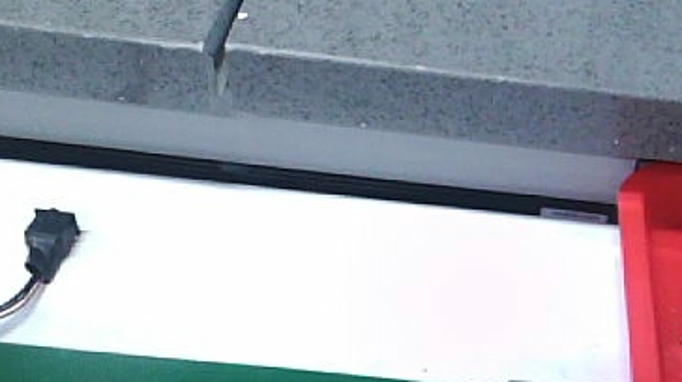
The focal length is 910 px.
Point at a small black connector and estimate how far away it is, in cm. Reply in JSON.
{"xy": [51, 235], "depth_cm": 47.3}
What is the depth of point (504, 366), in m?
0.457
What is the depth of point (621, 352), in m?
0.468
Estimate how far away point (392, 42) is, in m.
0.466
